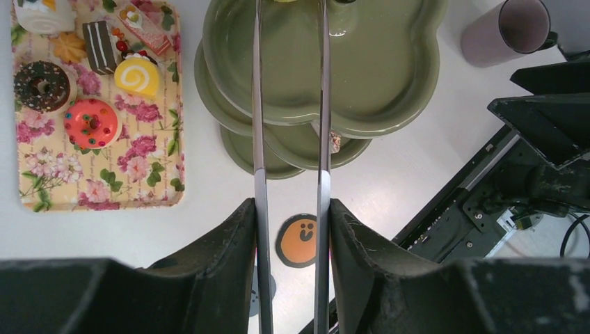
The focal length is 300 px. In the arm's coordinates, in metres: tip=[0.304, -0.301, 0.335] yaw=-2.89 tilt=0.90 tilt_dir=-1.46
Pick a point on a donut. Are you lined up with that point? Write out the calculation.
Donut: at (46, 87)
Spot straight below the gripper: (260, 180)
Offset right in the picture ≈ -0.288 m
Offset up in the picture ≈ 0.131 m
Picture right, in the arm's axes = (cos(yaw), sin(yaw)) = (cos(-2.89), sin(-2.89)) = (-0.969, -0.249)
Picture up, in the arm's axes = (-sin(yaw), cos(yaw)) = (0.249, -0.969)
Move = offset right × picture right + offset up × picture up = -0.288 × (-0.969, -0.249) + 0.131 × (0.249, -0.969) = (0.312, -0.055) m
Target = tip + move = (0.304, -0.301) + (0.312, -0.055) = (0.616, -0.356) m
Length of the move = √(0.312² + (-0.055)²) = 0.317 m
Lined up (within 0.02 m)? 0.317 ≥ 0.02, so no
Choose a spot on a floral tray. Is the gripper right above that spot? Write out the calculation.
Floral tray: at (126, 175)
Spot straight below the gripper: (260, 180)
Offset right in the picture ≈ -0.195 m
Offset up in the picture ≈ 0.010 m
Picture right, in the arm's axes = (cos(yaw), sin(yaw)) = (cos(-2.89), sin(-2.89)) = (-0.969, -0.249)
Picture up, in the arm's axes = (-sin(yaw), cos(yaw)) = (0.249, -0.969)
Move = offset right × picture right + offset up × picture up = -0.195 × (-0.969, -0.249) + 0.010 × (0.249, -0.969) = (0.191, 0.039) m
Target = tip + move = (0.304, -0.301) + (0.191, 0.039) = (0.495, -0.262) m
Length of the move = √(0.191² + 0.039²) = 0.195 m
Lined up (within 0.02 m)? 0.195 ≥ 0.02, so no
